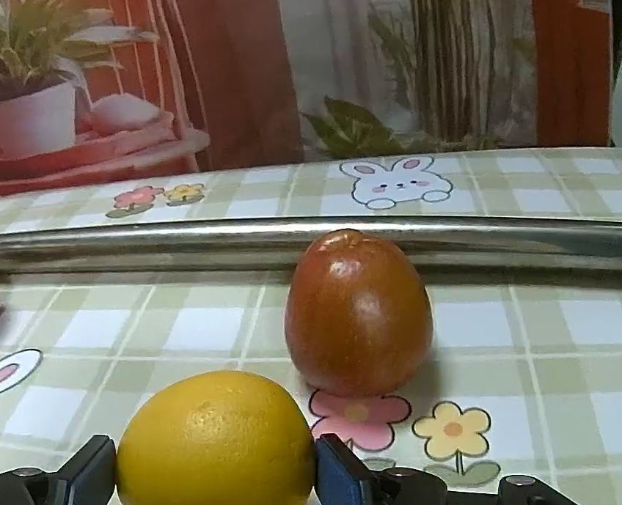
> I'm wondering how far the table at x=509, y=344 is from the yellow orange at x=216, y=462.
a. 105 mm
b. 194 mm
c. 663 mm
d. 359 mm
b
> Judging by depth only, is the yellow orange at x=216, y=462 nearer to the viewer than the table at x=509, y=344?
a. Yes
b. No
a
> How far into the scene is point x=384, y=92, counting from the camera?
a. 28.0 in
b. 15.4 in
a
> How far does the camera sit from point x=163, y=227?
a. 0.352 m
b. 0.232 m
a
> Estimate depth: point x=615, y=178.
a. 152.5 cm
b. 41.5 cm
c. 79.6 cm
b
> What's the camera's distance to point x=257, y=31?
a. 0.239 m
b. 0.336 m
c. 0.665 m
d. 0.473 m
c
